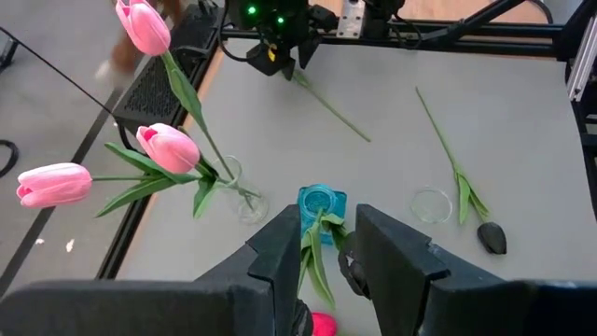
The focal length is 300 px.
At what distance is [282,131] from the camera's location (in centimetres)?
58.1

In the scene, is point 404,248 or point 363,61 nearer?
point 404,248

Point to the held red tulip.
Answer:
(321, 324)

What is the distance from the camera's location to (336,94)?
60.7cm

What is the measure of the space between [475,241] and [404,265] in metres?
0.46

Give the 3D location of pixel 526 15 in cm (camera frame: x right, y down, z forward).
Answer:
(49.1, -33.9, 65.1)

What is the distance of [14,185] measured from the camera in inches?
65.51

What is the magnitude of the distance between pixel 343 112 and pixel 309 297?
0.34 m

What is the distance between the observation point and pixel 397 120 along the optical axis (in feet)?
1.85

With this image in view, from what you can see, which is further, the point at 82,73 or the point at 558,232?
the point at 82,73

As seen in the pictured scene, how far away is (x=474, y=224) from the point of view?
461 mm

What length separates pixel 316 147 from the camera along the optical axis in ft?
1.83

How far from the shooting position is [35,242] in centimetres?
149.2

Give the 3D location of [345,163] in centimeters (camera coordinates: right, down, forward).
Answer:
(7.9, -1.5, 53.6)

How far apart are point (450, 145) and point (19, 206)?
207.6cm

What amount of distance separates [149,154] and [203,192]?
0.261 feet

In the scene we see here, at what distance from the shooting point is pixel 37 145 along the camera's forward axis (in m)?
1.78

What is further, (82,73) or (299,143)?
(82,73)
